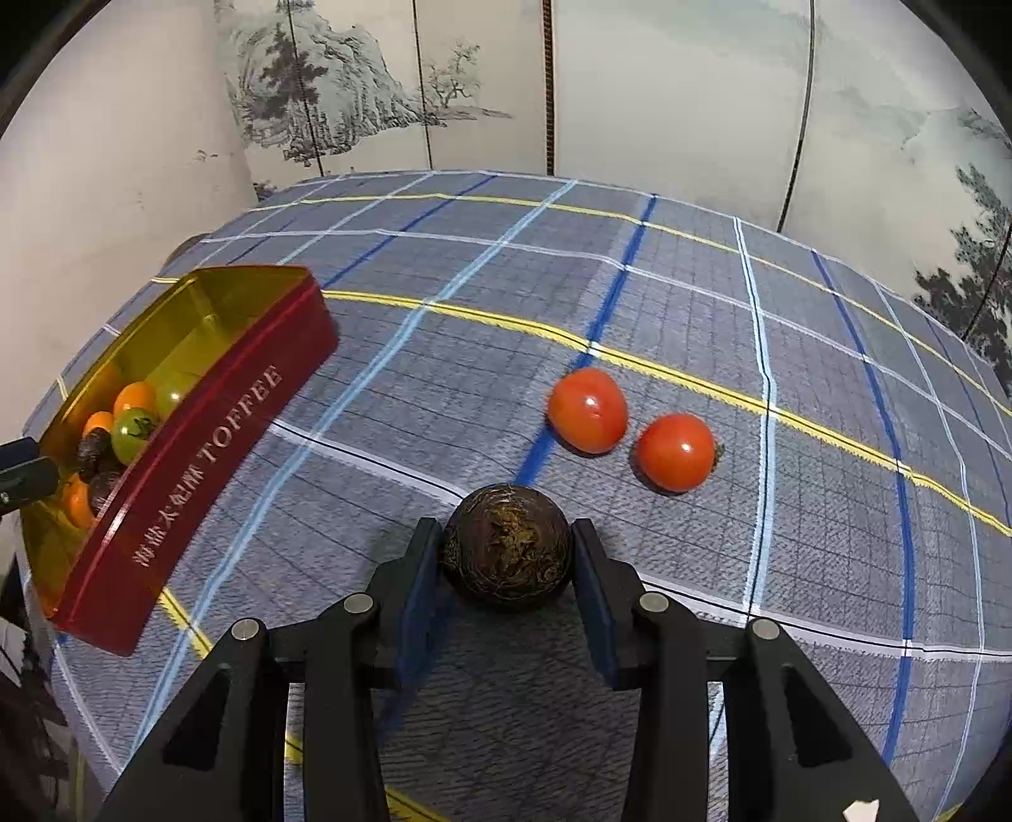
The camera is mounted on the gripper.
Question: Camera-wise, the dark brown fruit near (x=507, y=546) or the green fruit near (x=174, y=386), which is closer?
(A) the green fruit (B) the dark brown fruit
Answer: B

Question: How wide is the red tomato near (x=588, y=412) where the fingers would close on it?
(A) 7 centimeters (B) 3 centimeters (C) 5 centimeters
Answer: B

